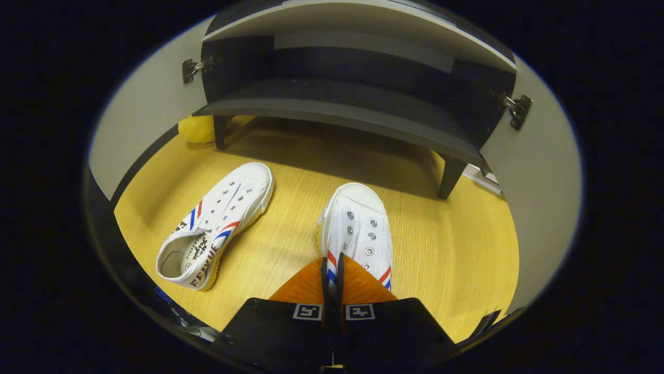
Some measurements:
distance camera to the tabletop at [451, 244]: 19.3 cm
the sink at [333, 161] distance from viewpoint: no sink in view
